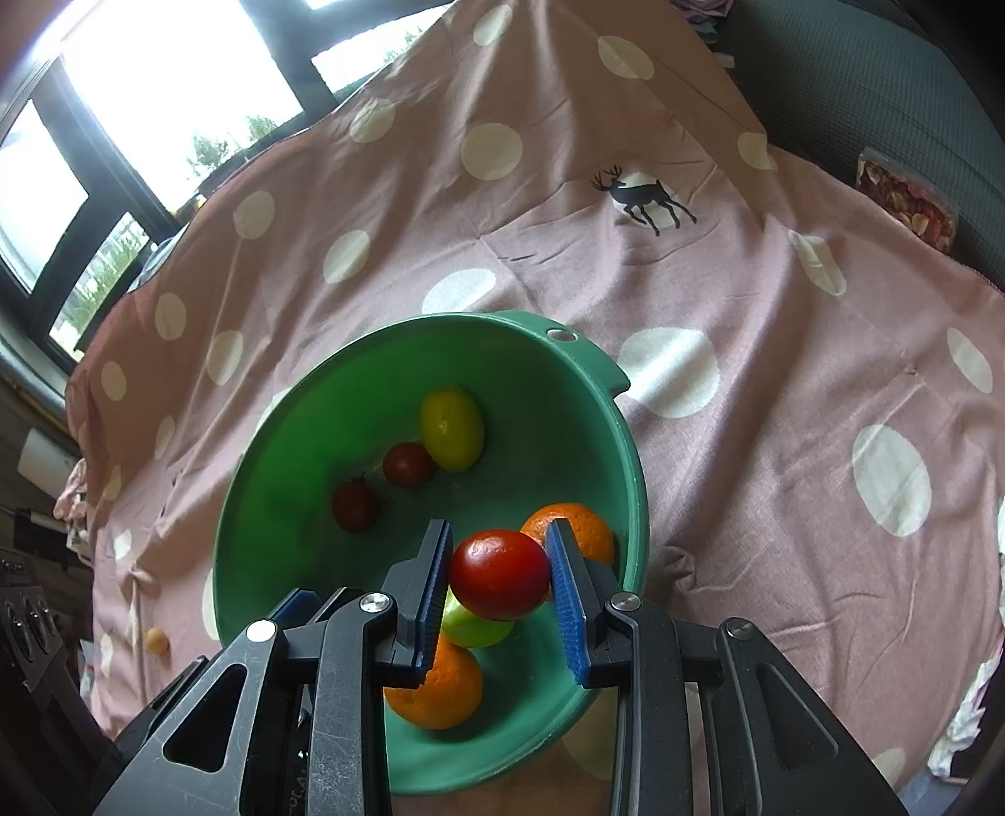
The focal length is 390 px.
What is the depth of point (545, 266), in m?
0.299
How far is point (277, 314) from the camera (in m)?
0.379
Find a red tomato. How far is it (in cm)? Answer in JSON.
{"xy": [500, 570], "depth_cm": 10.1}
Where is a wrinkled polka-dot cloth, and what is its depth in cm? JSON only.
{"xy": [814, 412], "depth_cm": 17.1}
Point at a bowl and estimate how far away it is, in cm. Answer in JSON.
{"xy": [542, 386], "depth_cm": 16.9}
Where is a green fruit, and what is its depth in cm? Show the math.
Location: (451, 429)
Edges: (451, 386), (451, 471)
Apparent size = 471 - 386 = 85 px
Real size ≈ 4.6 cm
Distance from the camera = focal length · real size / apparent size = 390 · 4.6 / 85 = 21.1 cm
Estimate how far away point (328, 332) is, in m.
0.357
